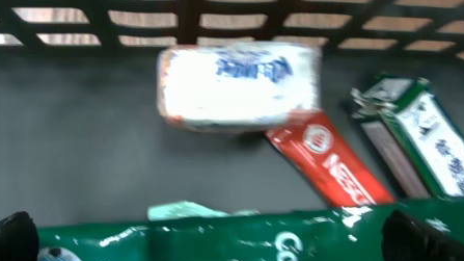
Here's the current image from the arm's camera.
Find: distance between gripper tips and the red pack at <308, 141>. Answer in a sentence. The Euclidean distance from the gripper fingertips to the red pack at <308, 141> is 10.2 centimetres.
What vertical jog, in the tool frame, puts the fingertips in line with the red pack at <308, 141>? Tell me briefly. Move the gripper 2.2 centimetres down.
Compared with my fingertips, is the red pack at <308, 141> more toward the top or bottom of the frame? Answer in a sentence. The red pack at <308, 141> is nearer the top of the frame than the fingertips.
